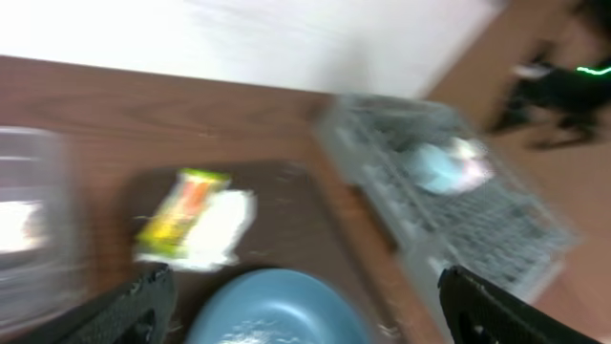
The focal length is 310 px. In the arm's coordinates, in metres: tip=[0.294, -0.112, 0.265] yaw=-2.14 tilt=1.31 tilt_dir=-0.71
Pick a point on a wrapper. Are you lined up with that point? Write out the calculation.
Wrapper: pixel (179, 214)
Going straight down, the gripper lands: below the image
Gap right in the image ≈ -0.045 m
Gap up in the image ≈ 0.186 m
Image right, in the arm's axes = (cos(yaw), sin(yaw)) = (cos(-2.14), sin(-2.14)) = (-0.539, -0.842)
Image up, in the arm's axes = (-sin(yaw), cos(yaw)) = (0.842, -0.539)
Move = gap right · image right + gap up · image up = -0.045 · (-0.539, -0.842) + 0.186 · (0.842, -0.539) = (0.181, -0.062) m
Target = tip + move = (0.294, -0.112) + (0.181, -0.062) = (0.475, -0.174) m
Distance to move = √(0.181² + (-0.062)²) = 0.191 m
Lined up (within 0.02 m)? 0.191 ≥ 0.02, so no
